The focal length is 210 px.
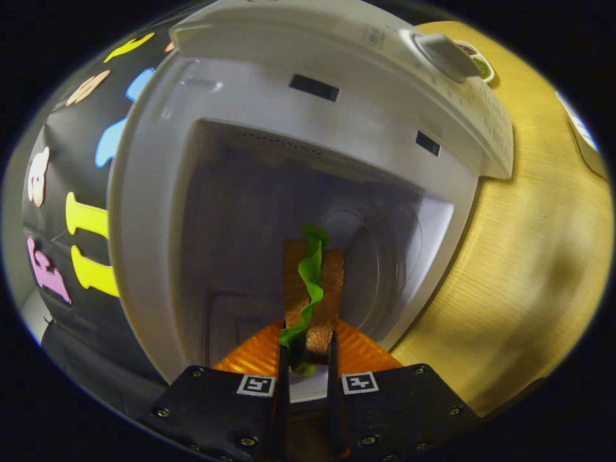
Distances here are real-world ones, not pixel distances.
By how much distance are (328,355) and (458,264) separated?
5.97 inches

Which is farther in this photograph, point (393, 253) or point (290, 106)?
point (393, 253)

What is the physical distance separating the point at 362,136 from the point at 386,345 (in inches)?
8.63

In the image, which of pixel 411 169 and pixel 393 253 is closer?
pixel 411 169

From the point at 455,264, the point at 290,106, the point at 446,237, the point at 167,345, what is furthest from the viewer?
the point at 455,264

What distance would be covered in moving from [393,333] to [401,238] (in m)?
0.108

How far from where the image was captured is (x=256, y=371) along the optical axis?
7.0 cm

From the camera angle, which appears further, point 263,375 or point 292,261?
point 292,261

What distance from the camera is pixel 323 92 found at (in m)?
0.065

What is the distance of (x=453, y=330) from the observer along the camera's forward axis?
0.141 metres

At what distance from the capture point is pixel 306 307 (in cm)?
10.2

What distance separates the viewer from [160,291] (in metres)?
0.080

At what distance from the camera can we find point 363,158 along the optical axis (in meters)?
0.086

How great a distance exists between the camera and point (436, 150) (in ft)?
0.305

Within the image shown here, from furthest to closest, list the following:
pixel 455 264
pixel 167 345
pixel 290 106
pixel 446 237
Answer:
pixel 455 264 → pixel 446 237 → pixel 167 345 → pixel 290 106

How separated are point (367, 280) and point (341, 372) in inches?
5.57

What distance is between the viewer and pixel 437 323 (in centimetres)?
16.1

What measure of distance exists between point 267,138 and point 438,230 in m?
0.140

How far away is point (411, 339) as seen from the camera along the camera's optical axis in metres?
0.184

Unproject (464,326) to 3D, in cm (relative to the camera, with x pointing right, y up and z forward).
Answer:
(14.8, -10.0, 13.1)

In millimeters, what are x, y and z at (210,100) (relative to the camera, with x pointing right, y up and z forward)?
(-36, 56, 55)

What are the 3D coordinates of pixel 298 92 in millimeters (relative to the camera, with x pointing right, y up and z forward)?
(-4, 62, 63)

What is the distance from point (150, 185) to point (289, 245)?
8.4cm
